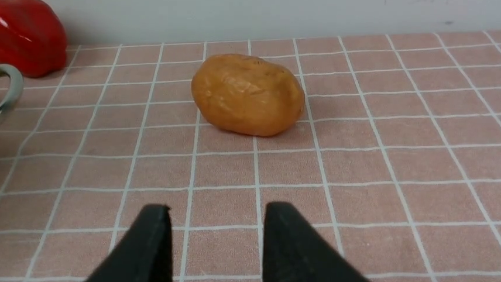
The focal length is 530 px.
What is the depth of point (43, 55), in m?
0.51
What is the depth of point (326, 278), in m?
0.08
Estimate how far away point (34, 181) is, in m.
0.40
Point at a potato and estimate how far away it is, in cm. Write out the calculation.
Location: (247, 93)
Opposite edges: (191, 82), (303, 108)
Apparent size = sqrt((303 - 191)^2 + (108 - 82)^2) = 115 px
Real size: about 9.0 cm
Distance = focal length * real size / apparent size = 530 * 9.0 / 115 = 41.5 cm
